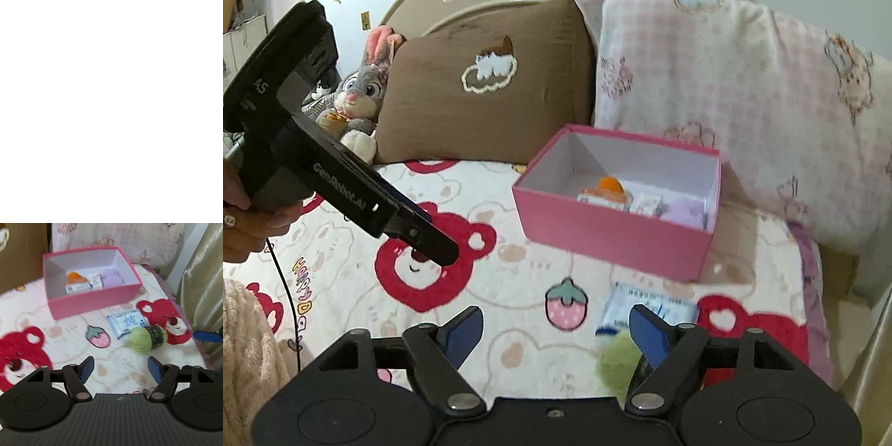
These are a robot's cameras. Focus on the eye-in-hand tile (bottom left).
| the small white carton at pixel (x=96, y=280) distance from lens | 16.8 inches |
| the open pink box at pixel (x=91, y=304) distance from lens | 14.5 inches |
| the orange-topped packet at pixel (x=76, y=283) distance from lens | 15.6 inches |
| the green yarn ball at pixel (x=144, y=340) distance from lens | 13.7 inches |
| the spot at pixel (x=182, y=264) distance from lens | 30.4 inches |
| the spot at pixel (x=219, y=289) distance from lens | 20.2 inches |
